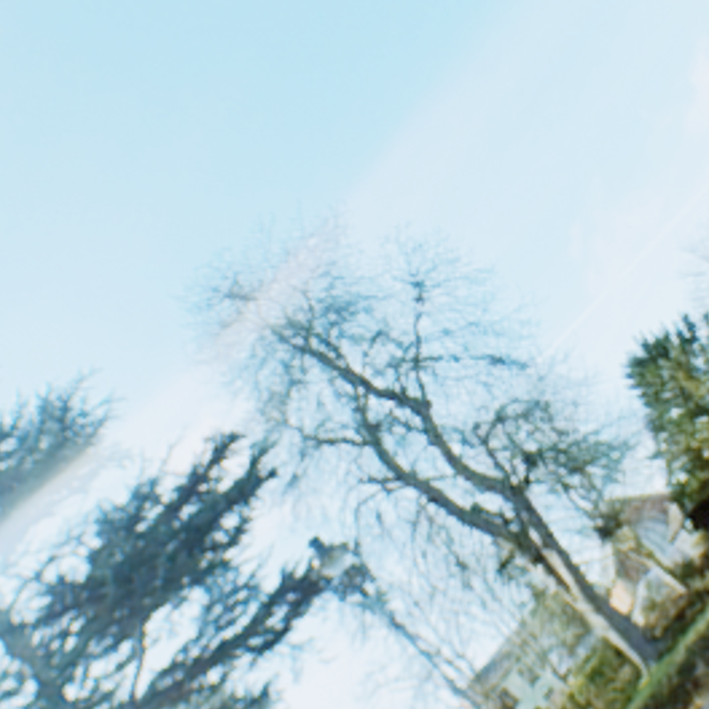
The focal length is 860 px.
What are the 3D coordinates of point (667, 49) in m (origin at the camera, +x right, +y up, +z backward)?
(24.68, 24.12, -62.82)

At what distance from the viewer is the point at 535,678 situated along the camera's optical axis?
64.1m

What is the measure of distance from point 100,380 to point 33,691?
20.9 m

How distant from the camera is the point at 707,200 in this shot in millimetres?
63728

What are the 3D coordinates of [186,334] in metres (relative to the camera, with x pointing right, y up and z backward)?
(-12.21, 1.91, -69.18)

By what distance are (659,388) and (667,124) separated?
828 inches

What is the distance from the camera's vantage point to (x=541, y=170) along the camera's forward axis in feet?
221

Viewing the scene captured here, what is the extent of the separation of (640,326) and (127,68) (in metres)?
43.9

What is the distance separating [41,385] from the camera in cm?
6673

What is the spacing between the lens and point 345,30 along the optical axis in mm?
66357

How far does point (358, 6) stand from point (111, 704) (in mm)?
53169

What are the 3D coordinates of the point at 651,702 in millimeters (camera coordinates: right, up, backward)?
(21738, -24909, -61510)

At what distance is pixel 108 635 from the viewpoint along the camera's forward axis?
65.3m

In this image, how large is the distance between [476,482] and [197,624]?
22.6 meters

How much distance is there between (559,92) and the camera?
6564 cm

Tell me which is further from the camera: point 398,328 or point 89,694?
point 398,328

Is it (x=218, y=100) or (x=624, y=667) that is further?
(x=218, y=100)

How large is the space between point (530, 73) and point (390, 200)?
594 inches

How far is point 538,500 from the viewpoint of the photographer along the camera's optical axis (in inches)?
2643

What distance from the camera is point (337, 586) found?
67244 mm
